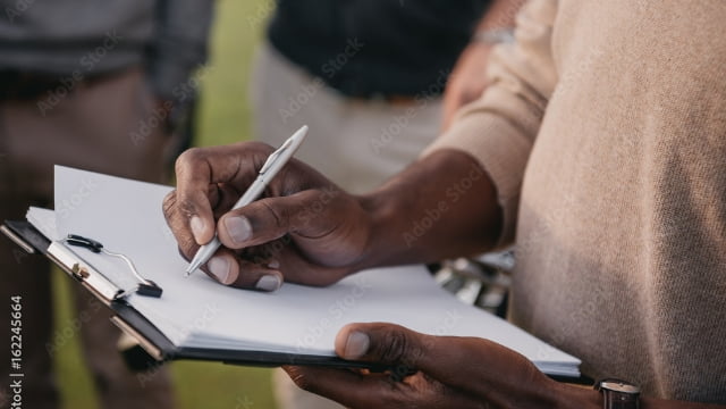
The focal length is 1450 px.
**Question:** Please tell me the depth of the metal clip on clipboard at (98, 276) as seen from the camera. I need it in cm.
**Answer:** ~79.4 cm

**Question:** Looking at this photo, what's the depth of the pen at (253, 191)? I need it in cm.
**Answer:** ~86.4 cm

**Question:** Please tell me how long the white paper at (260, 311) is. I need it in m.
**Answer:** ~0.335 m

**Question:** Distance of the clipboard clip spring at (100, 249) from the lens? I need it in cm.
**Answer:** ~82.6 cm

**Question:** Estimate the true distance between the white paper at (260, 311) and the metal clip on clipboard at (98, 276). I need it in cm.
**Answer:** ~9.3 cm

